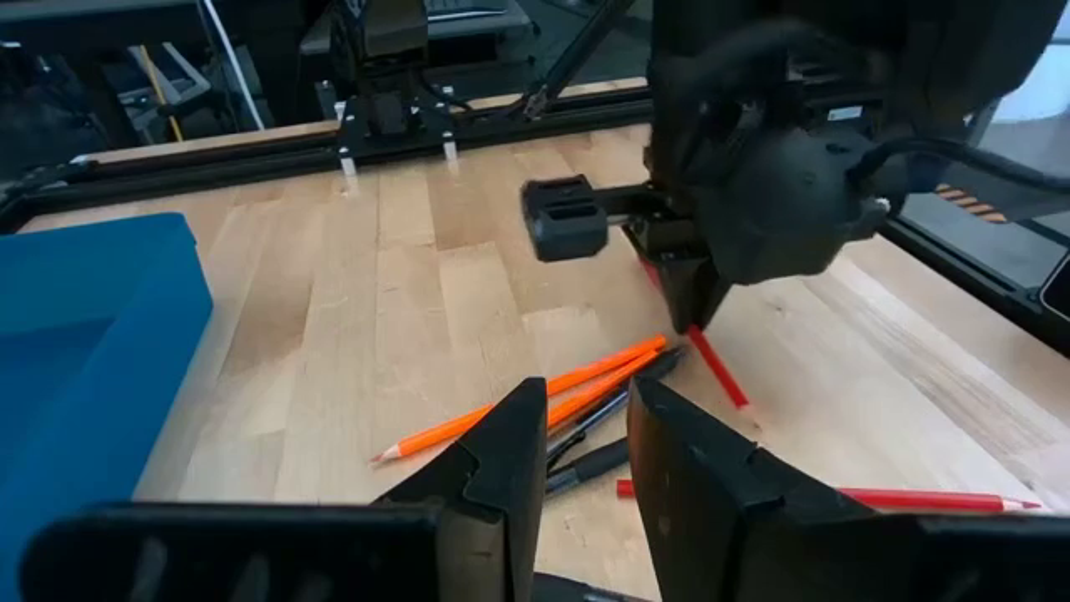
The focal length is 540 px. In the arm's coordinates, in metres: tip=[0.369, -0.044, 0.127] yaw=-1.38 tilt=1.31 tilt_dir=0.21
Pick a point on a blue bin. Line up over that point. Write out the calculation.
Blue bin: at (106, 301)
Where the gripper would land: below the picture
Error right in the picture ≈ -0.323 m
Error up in the picture ≈ 0.231 m
Picture right, in the arm's axes = (cos(yaw), sin(yaw)) = (cos(-1.38), sin(-1.38)) = (0.190, -0.982)
Picture up, in the arm's axes = (-sin(yaw), cos(yaw)) = (0.982, 0.190)
Move = error right * picture right + error up * picture up = -0.323 * (0.190, -0.982) + 0.231 * (0.982, 0.190) = (0.165, 0.361) m
Goal = tip + move = (0.369, -0.044) + (0.165, 0.361) = (0.534, 0.317) m
Distance to move = sqrt(0.165^2 + 0.361^2) = 0.397 m
Lined up before moving (within 0.02 m)? 0.397 >= 0.02, so no
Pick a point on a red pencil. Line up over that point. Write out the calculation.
Red pencil: at (945, 499)
Where the gripper would land: below the picture
Error right in the picture ≈ 0.154 m
Error up in the picture ≈ 0.062 m
Picture right, in the arm's axes = (cos(yaw), sin(yaw)) = (cos(-1.38), sin(-1.38)) = (0.190, -0.982)
Picture up, in the arm's axes = (-sin(yaw), cos(yaw)) = (0.982, 0.190)
Move = error right * picture right + error up * picture up = 0.154 * (0.190, -0.982) + 0.062 * (0.982, 0.190) = (0.090, -0.139) m
Goal = tip + move = (0.369, -0.044) + (0.090, -0.139) = (0.459, -0.183) m
Distance to move = sqrt(0.090^2 + (-0.139)^2) = 0.166 m
Lined up before moving (within 0.02 m)? 0.166 >= 0.02, so no
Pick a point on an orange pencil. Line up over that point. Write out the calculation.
Orange pencil: at (652, 345)
Where the gripper would land: below the picture
Error right in the picture ≈ 0.046 m
Error up in the picture ≈ 0.165 m
Picture right, in the arm's axes = (cos(yaw), sin(yaw)) = (cos(-1.38), sin(-1.38)) = (0.190, -0.982)
Picture up, in the arm's axes = (-sin(yaw), cos(yaw)) = (0.982, 0.190)
Move = error right * picture right + error up * picture up = 0.046 * (0.190, -0.982) + 0.165 * (0.982, 0.190) = (0.171, -0.014) m
Goal = tip + move = (0.369, -0.044) + (0.171, -0.014) = (0.540, -0.058) m
Distance to move = sqrt(0.171^2 + (-0.014)^2) = 0.172 m
Lined up before moving (within 0.02 m)? 0.172 >= 0.02, so no
